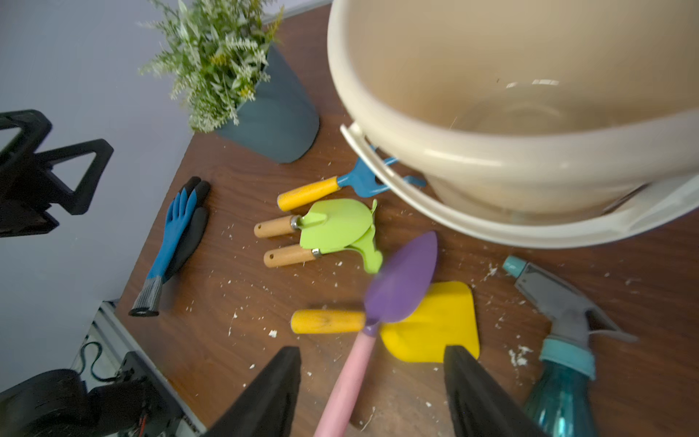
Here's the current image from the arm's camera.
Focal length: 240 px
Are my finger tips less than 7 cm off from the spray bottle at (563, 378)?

Nope.

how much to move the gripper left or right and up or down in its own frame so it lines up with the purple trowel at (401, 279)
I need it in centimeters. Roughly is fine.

Right 4 cm / down 8 cm.

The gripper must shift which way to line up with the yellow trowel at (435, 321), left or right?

Right.

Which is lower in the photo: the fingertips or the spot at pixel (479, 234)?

The fingertips.

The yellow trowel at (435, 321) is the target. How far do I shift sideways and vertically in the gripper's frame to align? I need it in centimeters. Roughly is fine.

Right 7 cm / down 10 cm.

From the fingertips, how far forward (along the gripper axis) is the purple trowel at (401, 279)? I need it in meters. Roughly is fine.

About 0.14 m.

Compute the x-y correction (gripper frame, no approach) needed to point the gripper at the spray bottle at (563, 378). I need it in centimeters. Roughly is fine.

Right 15 cm / down 9 cm.

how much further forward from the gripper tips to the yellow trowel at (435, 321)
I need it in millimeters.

About 108 mm.

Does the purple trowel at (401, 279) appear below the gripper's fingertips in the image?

Nope.

